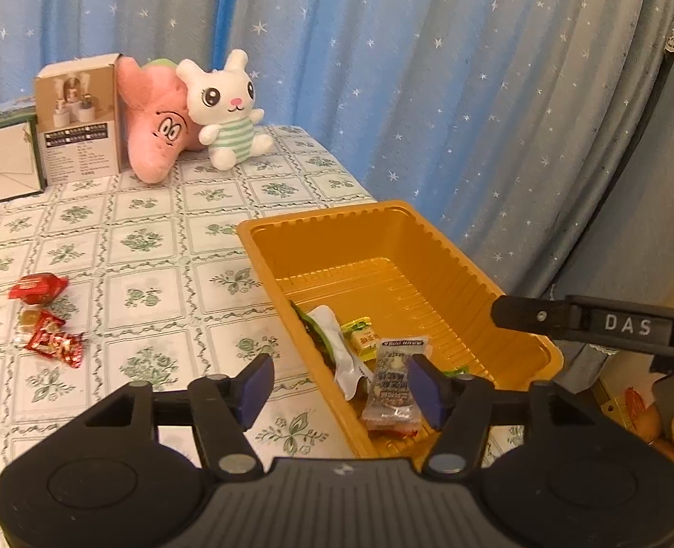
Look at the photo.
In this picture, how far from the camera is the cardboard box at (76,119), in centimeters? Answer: Around 39.7 cm
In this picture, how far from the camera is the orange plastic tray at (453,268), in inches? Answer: Around 14.8 in
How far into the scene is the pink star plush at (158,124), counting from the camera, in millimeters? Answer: Around 474 mm
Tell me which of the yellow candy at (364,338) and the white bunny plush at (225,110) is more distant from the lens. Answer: The white bunny plush
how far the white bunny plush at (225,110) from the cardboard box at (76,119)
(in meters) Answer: Around 0.241 m
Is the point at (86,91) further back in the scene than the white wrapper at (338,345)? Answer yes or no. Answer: Yes
